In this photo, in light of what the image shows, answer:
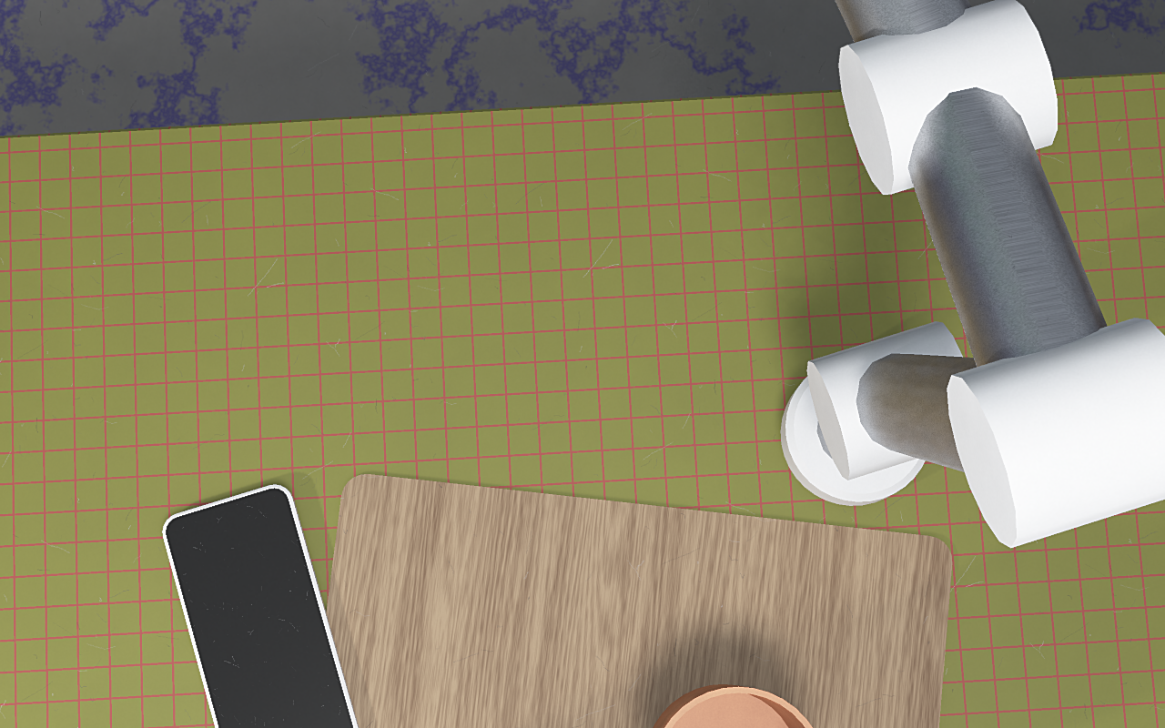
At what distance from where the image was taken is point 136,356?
107.8 centimetres

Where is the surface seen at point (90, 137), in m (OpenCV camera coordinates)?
(-0.281, -0.129, 1.097)

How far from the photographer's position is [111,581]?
1059 mm

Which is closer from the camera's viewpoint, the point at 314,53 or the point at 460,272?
the point at 460,272

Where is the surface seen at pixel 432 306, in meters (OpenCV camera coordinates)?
(-0.084, -0.033, 1.082)

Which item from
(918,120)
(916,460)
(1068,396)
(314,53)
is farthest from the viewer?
(314,53)

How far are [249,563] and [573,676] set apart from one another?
0.187 meters

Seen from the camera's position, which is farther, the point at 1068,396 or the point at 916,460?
the point at 916,460

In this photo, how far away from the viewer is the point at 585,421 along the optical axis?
107.2cm

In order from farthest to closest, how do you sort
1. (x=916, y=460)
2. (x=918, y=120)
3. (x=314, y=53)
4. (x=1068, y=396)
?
1. (x=314, y=53)
2. (x=916, y=460)
3. (x=918, y=120)
4. (x=1068, y=396)

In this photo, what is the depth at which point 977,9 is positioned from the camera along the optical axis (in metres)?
0.729

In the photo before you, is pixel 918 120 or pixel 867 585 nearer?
pixel 918 120

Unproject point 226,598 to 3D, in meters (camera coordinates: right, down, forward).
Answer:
(-0.194, 0.128, 1.047)

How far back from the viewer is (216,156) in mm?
1096

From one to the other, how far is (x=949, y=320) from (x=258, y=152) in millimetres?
403

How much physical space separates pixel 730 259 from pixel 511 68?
2.635 ft

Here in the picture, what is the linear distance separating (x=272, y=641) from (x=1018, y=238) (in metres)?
0.532

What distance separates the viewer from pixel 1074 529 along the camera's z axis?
1.062 m

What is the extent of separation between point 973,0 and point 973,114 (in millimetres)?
1201

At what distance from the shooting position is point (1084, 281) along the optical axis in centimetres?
66.2

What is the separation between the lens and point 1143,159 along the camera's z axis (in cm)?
109.4

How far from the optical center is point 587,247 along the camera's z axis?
108.7 centimetres

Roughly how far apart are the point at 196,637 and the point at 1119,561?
0.507 metres
